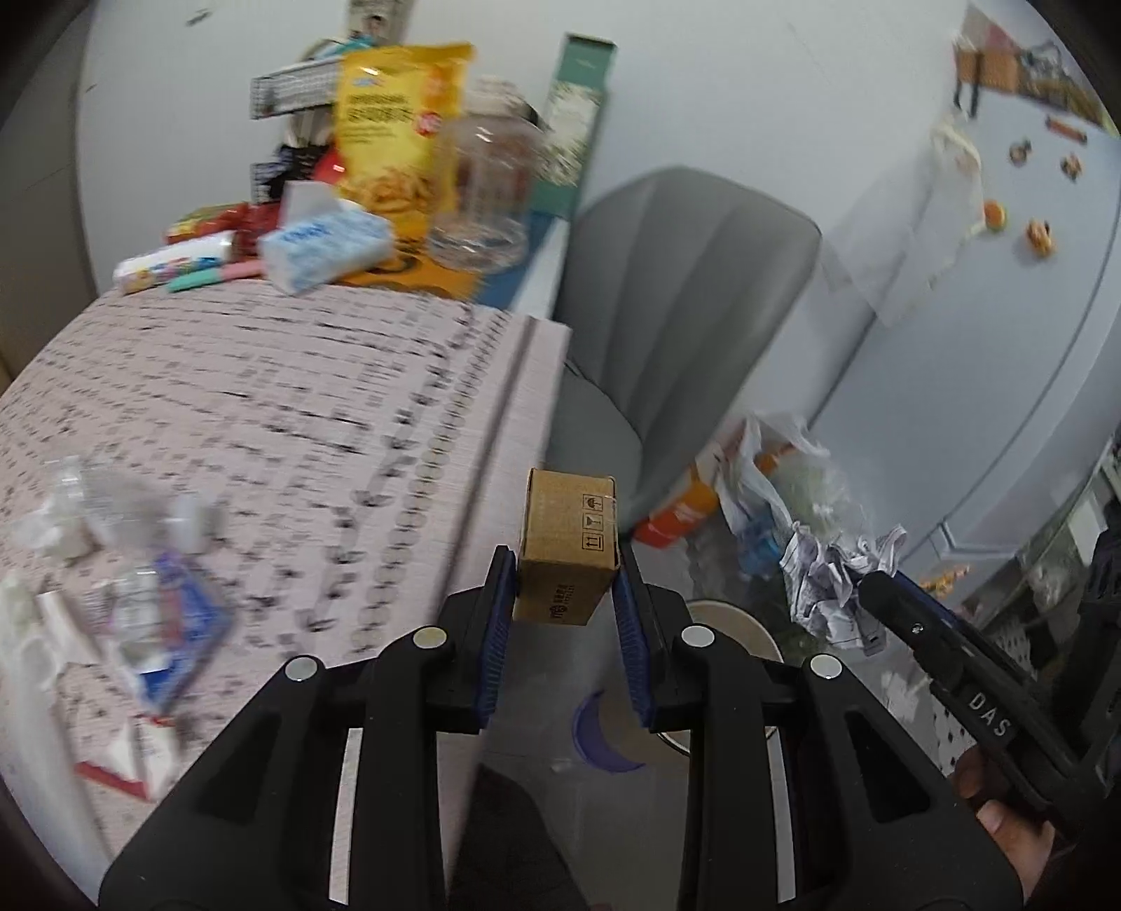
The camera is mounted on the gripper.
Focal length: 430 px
[INFO] deeper object, the small cardboard box at (x=569, y=549) vs the snack bag at (x=399, y=96): The snack bag
